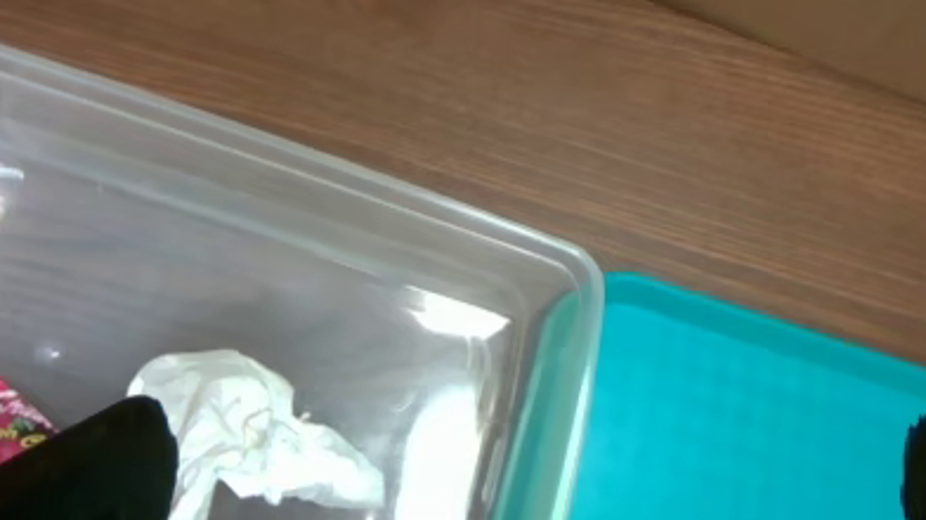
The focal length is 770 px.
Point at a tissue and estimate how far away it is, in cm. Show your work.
Position in the image: (246, 436)
Edge pixels: (245, 356), (264, 499)
Size in pixels = sqrt((264 - 245)^2 + (499 - 356)^2) = 144 px
Physical size ≈ 5.9 cm
Depth = focal length * physical size / size in pixels = 770 * 5.9 / 144 = 31.5 cm
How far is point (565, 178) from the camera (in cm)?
45.4
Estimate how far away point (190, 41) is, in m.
0.424
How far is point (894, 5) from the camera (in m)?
0.469
